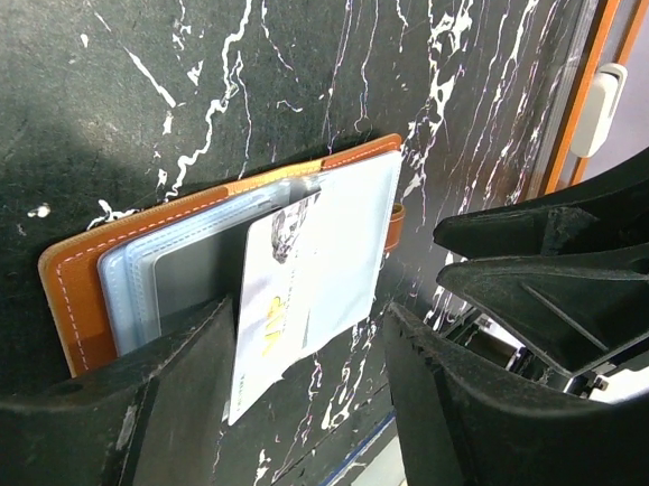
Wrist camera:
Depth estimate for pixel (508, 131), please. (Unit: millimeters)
364
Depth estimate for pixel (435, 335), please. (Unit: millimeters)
110
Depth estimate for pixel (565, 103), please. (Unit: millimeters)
436
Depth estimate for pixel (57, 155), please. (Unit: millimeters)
97
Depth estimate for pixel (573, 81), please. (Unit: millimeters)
421
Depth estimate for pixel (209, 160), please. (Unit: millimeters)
132
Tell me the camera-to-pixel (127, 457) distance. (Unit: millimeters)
66
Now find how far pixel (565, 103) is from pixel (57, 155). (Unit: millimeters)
465
